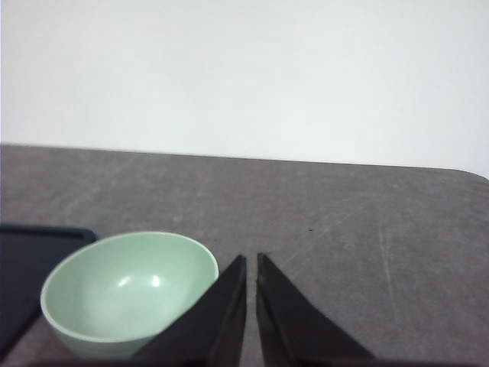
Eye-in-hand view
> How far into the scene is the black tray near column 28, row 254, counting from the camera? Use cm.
39.3
